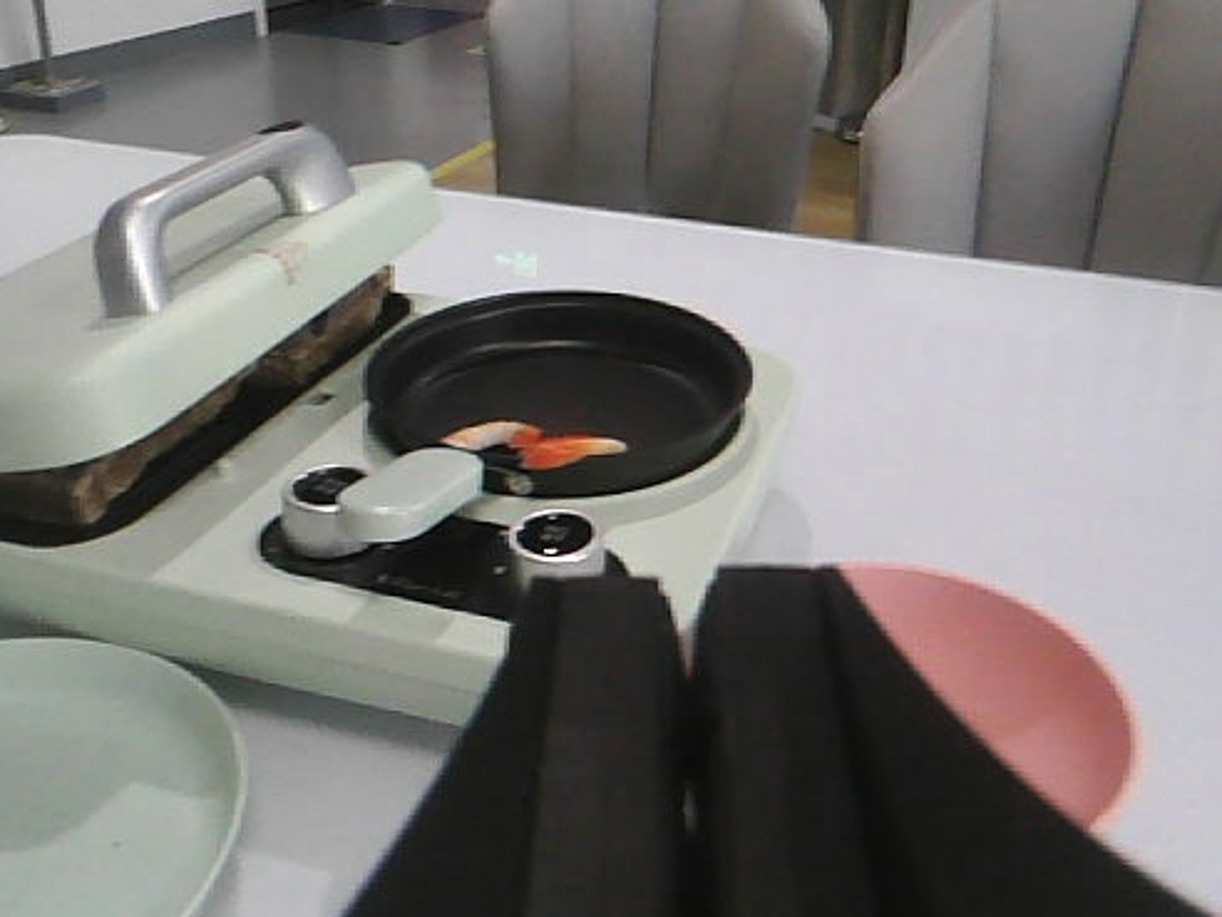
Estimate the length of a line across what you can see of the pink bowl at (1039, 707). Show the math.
True size ≈ 9.7 cm
Edge pixels: (909, 568), (1128, 787)
Apparent size = √((1128 - 909)² + (787 - 568)²) = 310 px
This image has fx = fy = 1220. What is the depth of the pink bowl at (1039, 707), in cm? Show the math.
Depth = focal length × true size / apparent size = 1220 × 9.7 / 310 = 38.2 cm
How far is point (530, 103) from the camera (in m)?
1.740
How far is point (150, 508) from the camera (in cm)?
44.4
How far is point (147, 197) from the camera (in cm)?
43.6
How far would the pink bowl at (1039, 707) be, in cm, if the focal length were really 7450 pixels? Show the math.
Depth = focal length × true size / apparent size = 7450 × 9.7 / 310 = 233.1 cm
